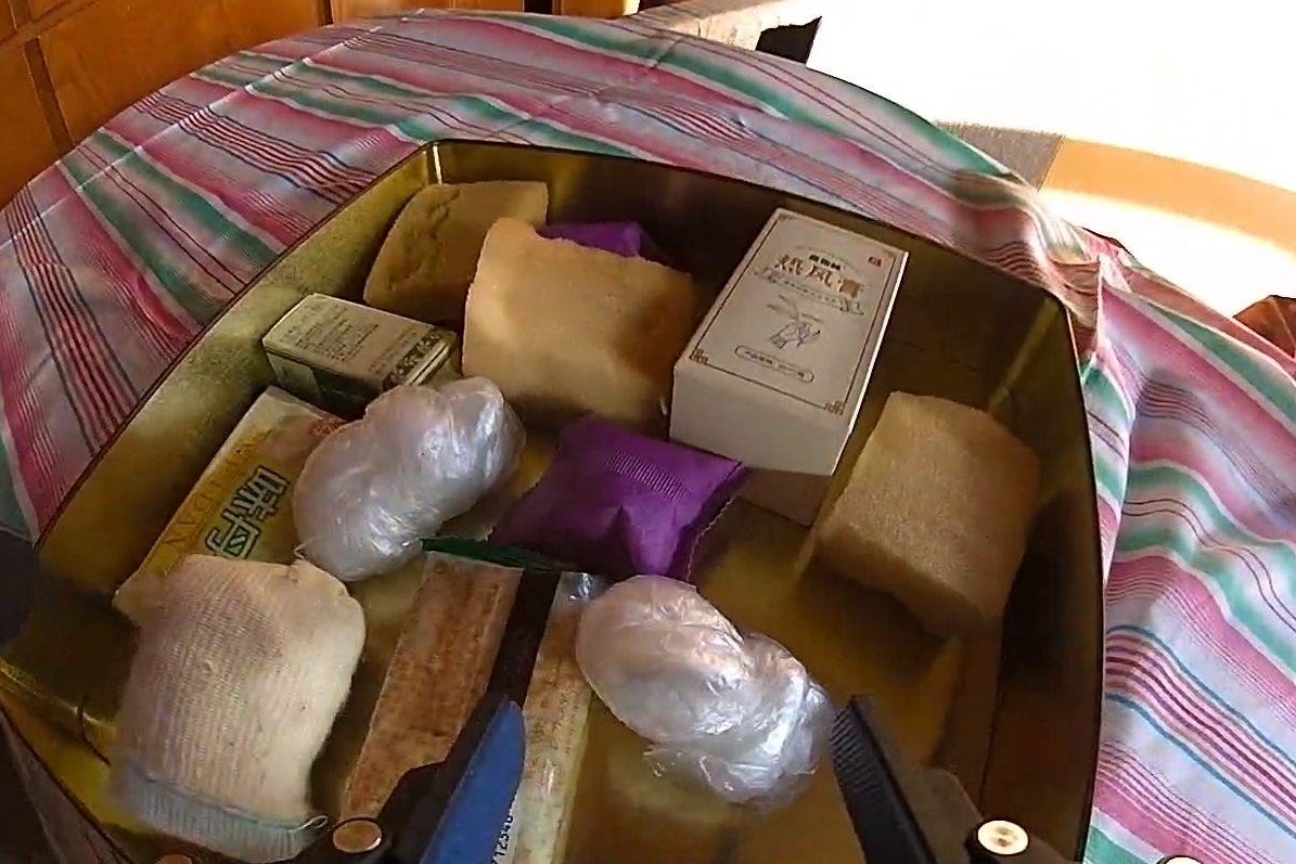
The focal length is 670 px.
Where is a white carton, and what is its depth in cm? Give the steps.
Position in the image: (773, 375)
Edge pixels: (700, 323), (863, 392)
Apparent size = sqrt((863 - 700)**2 + (392 - 323)**2) = 177 px
Actual size ~ 5.1 cm
Depth = focal length * actual size / apparent size = 670 * 5.1 / 177 = 19.3 cm
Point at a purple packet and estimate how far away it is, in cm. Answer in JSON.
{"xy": [623, 502], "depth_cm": 17.3}
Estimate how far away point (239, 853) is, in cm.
11.5
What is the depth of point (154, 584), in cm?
15.3
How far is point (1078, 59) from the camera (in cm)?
56.8
